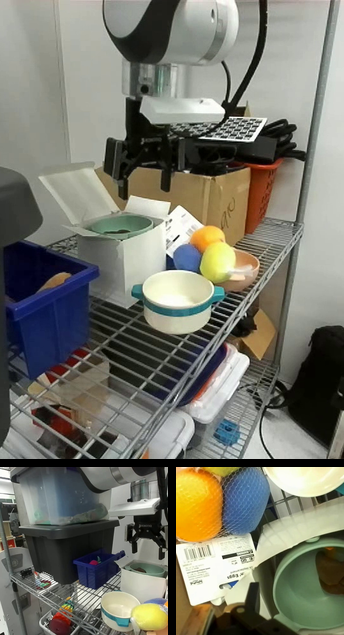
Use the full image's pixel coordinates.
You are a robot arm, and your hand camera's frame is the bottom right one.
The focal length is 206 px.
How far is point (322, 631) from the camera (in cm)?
26.8
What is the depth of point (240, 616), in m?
0.109
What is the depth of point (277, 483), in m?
0.257
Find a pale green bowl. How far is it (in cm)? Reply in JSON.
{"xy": [302, 591], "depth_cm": 28.7}
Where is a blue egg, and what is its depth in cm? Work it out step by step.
Pixel: (246, 500)
Endpoints: (223, 501), (268, 501)
Apparent size = 268 - 223 = 45 px
Physical size: about 5.6 cm
Distance = focal length * physical size / apparent size = 206 * 5.6 / 45 = 25.6 cm
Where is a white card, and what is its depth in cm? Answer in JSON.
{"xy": [207, 565], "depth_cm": 26.1}
